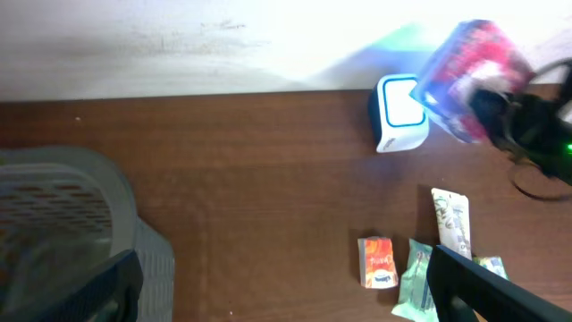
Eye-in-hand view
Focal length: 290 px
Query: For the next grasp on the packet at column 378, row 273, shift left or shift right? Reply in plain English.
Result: To grasp the packet at column 378, row 273, the jaws have to slide right.
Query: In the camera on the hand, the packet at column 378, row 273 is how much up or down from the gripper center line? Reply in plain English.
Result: In end-effector coordinates, the vertical delta from the gripper's pointing axis to the packet at column 378, row 273 is 0.288 m down.
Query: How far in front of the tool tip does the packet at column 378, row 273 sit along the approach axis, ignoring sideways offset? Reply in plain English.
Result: The forward distance from the fingertips along the tool axis to the packet at column 378, row 273 is 0.263 m.
